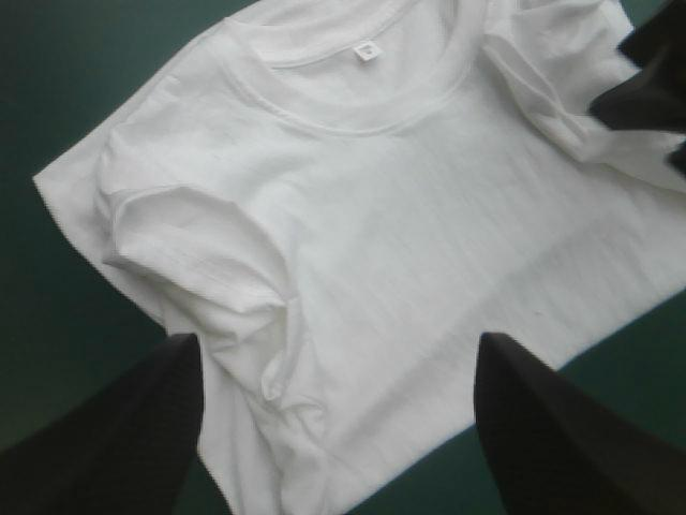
Prompt: Along the image's horizontal, which way should someone push the small label at pixel (367, 50) to move it toward the sleeve at pixel (194, 247), left or right?
Response: Left

Prompt: After a horizontal flip of the picture, would the sleeve at pixel (194, 247) sit further to the right or left than the small label at pixel (367, 50)?
Response: Right

